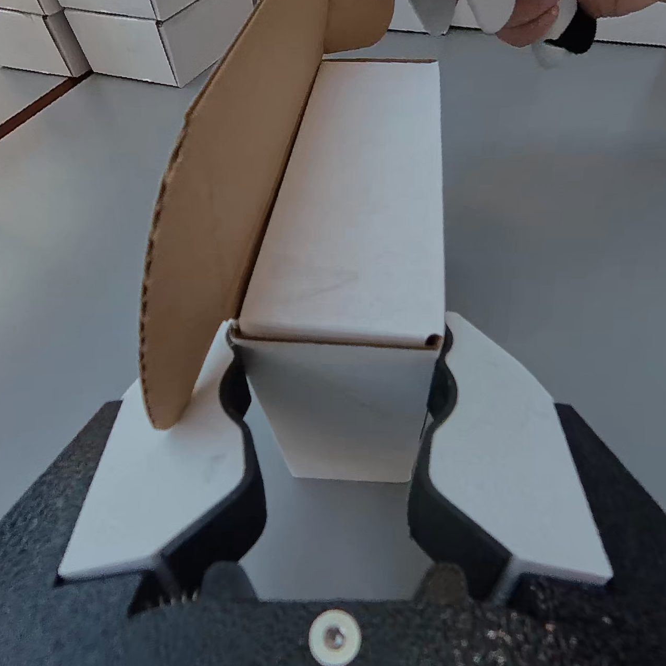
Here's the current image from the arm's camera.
What's the depth to point (28, 318)? Roughly is fine. -> 25 cm
With point (438, 421) as zero, what's the depth of point (80, 360)? Roughly is fine. -> 13 cm
Estimate the camera's range to point (210, 392). Roughly is fine. -> 9 cm
Between point (290, 272) and point (346, 551), how far is it? Roughly is fine. -> 12 cm
Is distance camera to point (346, 551) smaller than 30 cm? -> yes
